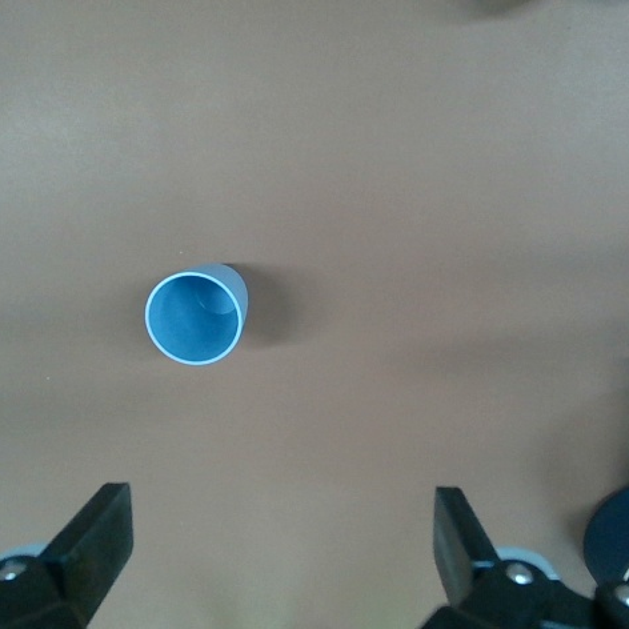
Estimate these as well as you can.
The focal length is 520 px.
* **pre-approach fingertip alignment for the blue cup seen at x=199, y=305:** Left 0.108 meters, up 0.024 meters.
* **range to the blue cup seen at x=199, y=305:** 0.516 meters.
